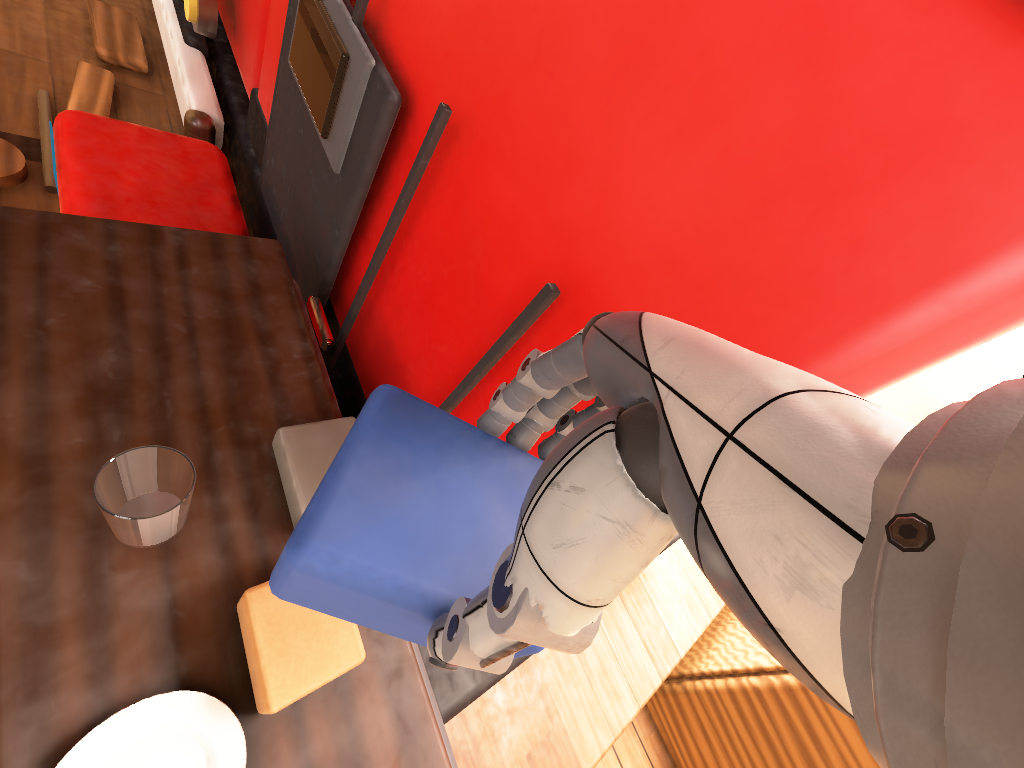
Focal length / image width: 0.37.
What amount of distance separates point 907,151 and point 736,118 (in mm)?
124

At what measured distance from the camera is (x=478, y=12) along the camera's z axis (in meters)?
0.556

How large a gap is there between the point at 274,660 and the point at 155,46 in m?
2.347

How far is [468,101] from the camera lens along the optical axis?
1.932 feet

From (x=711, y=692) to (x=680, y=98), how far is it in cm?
190.0

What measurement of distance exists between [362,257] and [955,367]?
11.516 feet

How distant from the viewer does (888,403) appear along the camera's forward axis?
2.805 m

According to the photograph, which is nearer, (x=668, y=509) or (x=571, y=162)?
(x=668, y=509)

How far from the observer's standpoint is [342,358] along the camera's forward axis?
3.266 ft

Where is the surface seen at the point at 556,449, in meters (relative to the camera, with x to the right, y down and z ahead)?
(0.010, 0.015, 0.096)

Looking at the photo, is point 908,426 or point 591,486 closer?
point 908,426

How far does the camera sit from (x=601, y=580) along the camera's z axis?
0.288 feet

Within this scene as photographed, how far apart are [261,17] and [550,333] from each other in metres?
1.466

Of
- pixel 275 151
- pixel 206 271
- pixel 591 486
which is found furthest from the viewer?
pixel 275 151

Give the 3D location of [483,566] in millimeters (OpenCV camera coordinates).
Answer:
(-11, 73, 166)

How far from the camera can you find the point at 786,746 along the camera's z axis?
1352 millimetres

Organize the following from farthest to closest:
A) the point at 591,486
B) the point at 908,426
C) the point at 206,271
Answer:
1. the point at 206,271
2. the point at 591,486
3. the point at 908,426

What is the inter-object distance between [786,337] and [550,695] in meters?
1.203

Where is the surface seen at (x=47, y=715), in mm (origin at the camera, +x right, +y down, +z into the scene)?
(-411, 293, 365)

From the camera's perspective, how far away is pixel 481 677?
856 mm

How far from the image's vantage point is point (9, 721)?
1.156ft

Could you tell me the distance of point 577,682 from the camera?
1195 mm

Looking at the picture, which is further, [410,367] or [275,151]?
[275,151]
